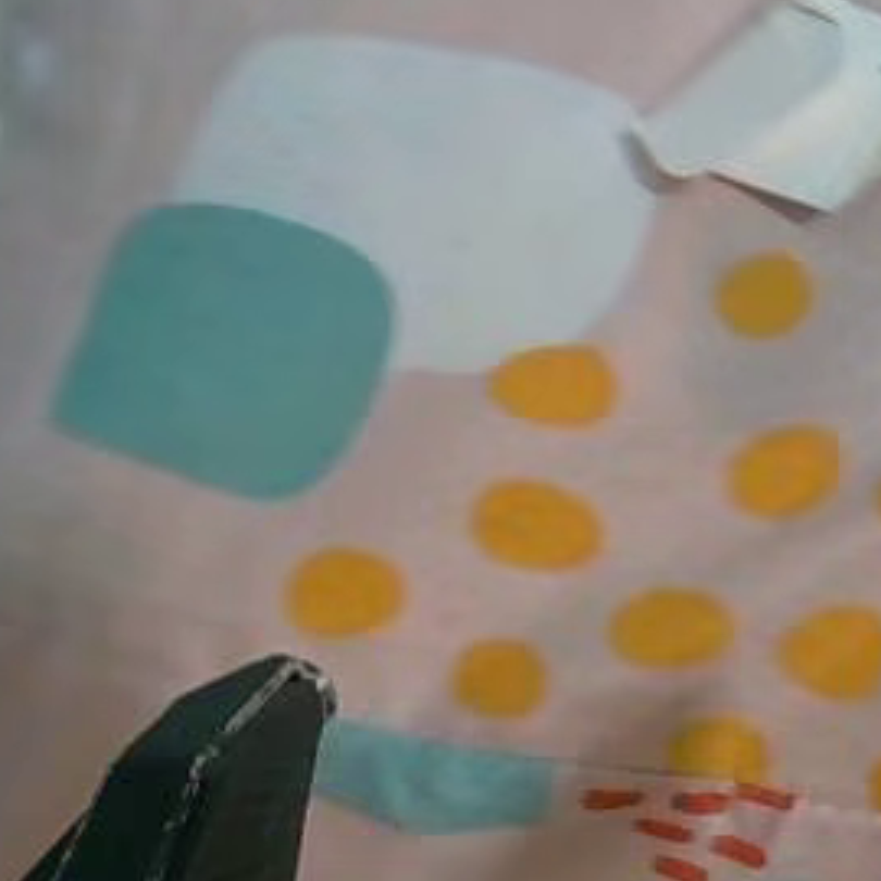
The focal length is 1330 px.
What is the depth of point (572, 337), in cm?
20.3
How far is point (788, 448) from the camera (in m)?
0.200
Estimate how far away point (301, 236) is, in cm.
20.9
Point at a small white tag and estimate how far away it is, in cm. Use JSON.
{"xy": [804, 89], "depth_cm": 19.6}
